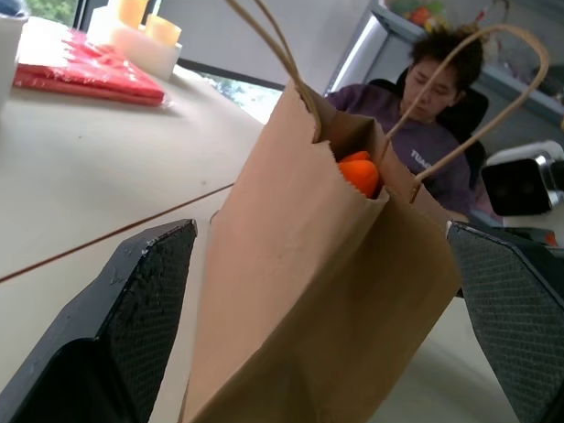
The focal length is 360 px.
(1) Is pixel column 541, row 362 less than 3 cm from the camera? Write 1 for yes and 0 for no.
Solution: 0
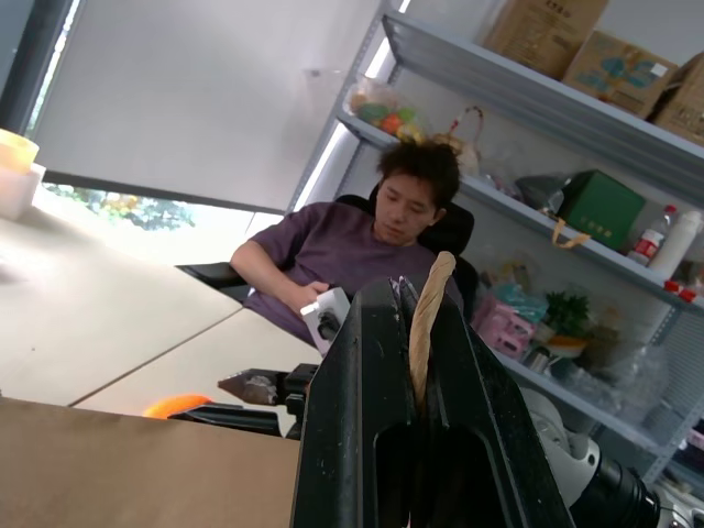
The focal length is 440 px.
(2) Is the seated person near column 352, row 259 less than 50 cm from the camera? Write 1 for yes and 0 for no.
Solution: 0
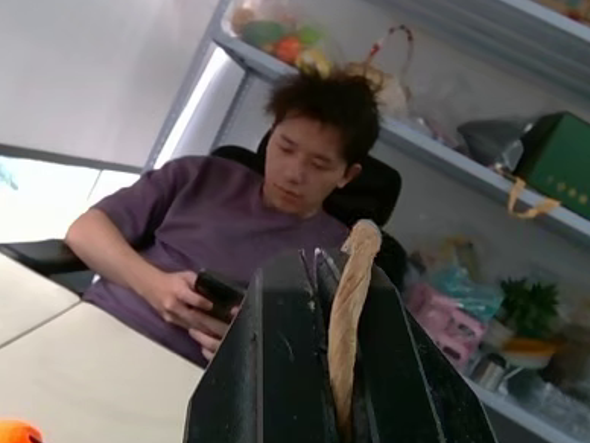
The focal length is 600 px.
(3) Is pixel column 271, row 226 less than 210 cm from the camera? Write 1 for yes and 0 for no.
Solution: 1
